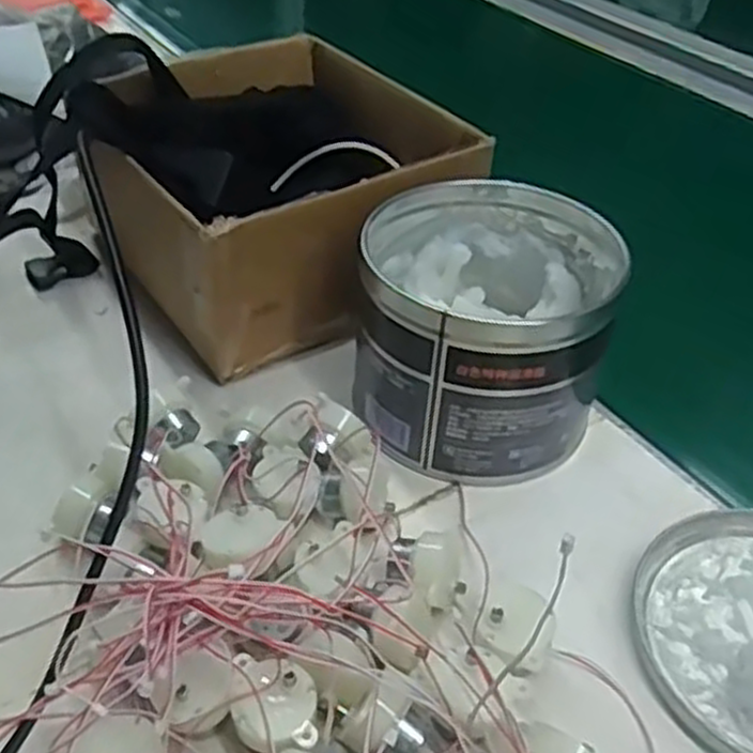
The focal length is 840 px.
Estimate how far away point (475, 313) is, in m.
0.396
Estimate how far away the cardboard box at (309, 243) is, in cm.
54.0
